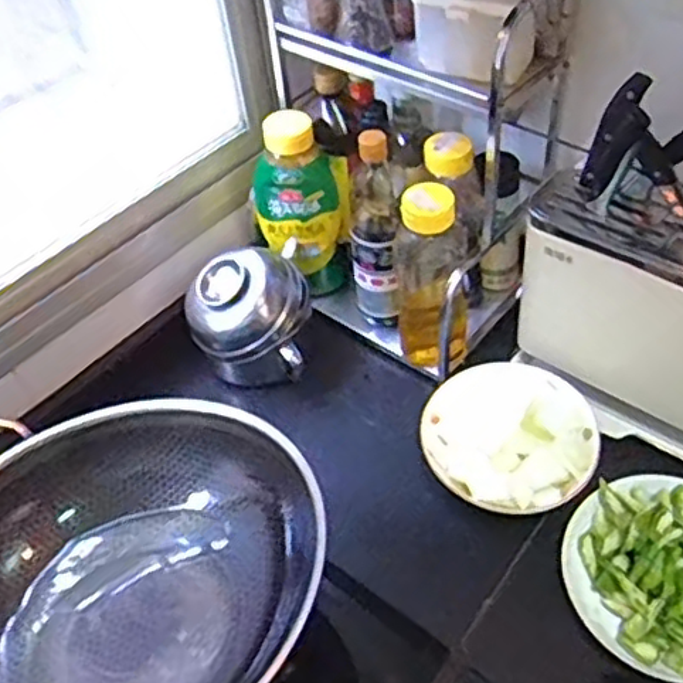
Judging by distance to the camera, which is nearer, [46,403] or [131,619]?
[131,619]

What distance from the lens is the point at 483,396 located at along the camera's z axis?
87.3cm

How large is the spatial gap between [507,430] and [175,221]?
19.22 inches

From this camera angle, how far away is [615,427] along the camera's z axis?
0.85 metres

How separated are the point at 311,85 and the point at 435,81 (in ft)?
0.64

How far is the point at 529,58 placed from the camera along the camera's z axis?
77.1 centimetres

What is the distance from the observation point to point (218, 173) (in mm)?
1003

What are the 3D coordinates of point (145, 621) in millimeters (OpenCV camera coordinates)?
(-155, 222, 683)

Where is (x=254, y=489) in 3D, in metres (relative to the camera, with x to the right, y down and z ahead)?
(-0.073, 0.126, 0.717)

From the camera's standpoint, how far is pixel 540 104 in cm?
89.5

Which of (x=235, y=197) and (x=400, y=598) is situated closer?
(x=400, y=598)

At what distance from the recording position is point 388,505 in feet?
2.79

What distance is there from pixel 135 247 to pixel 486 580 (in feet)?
1.88

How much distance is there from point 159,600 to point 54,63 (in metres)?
0.95

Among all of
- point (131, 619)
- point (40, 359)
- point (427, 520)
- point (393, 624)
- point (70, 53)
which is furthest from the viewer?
point (70, 53)

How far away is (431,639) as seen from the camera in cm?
74.5

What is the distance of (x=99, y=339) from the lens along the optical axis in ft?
3.32

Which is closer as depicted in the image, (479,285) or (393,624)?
(393,624)

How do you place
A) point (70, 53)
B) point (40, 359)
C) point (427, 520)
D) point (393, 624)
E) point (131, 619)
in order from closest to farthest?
point (131, 619) < point (393, 624) < point (427, 520) < point (40, 359) < point (70, 53)

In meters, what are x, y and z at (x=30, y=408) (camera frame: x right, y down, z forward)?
(-0.356, 0.075, 0.979)

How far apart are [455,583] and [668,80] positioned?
565 millimetres

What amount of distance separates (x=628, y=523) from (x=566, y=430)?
0.11 meters

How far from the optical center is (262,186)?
93.6cm
